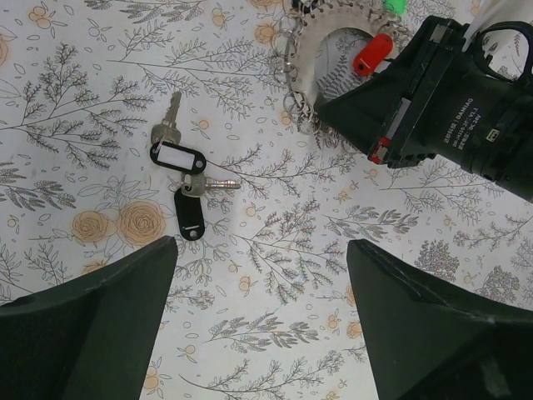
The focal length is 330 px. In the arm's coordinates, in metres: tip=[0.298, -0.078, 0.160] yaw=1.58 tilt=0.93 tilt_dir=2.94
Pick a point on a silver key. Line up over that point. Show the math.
Silver key: at (195, 185)
Spot straight below the gripper: (218, 228)
Offset right in the picture: about -0.022 m
Offset up in the picture: about 0.039 m
Picture right, in the arm's axes = (cos(yaw), sin(yaw)) = (cos(1.58), sin(1.58)) = (-0.009, 1.000)
Picture up, in the arm's axes = (-sin(yaw), cos(yaw)) = (-1.000, -0.009)
Move = offset right * picture right + offset up * picture up = -0.022 * (-0.009, 1.000) + 0.039 * (-1.000, -0.009) = (-0.039, -0.022) m
Target = tip + move = (0.298, -0.078) + (-0.039, -0.022) = (0.259, -0.100) m
Distance to move = sqrt((-0.039)^2 + (-0.022)^2) = 0.045 m
Lined up before moving (within 0.02 m)? 0.045 >= 0.02, so no
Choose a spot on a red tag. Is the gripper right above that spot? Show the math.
Red tag: at (380, 46)
Spot straight below the gripper: (218, 228)
Offset right in the picture: about 0.157 m
Offset up in the picture: about 0.181 m
Picture right, in the arm's axes = (cos(yaw), sin(yaw)) = (cos(1.58), sin(1.58)) = (-0.009, 1.000)
Picture up, in the arm's axes = (-sin(yaw), cos(yaw)) = (-1.000, -0.009)
Move = offset right * picture right + offset up * picture up = 0.157 * (-0.009, 1.000) + 0.181 * (-1.000, -0.009) = (-0.182, 0.155) m
Target = tip + move = (0.298, -0.078) + (-0.182, 0.155) = (0.116, 0.077) m
Distance to move = sqrt((-0.182)^2 + 0.155^2) = 0.239 m
Lined up (within 0.02 m)? 0.239 >= 0.02, so no
